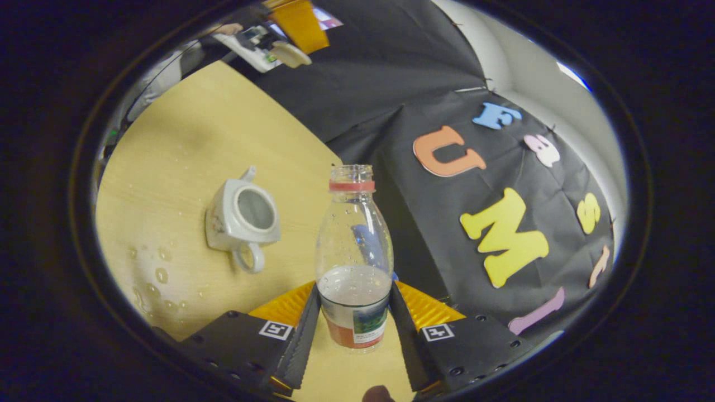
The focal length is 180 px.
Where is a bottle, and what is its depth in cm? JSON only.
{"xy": [353, 250], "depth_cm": 10.7}
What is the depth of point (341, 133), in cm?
83.1
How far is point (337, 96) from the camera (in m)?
0.76
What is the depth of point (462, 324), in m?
0.06
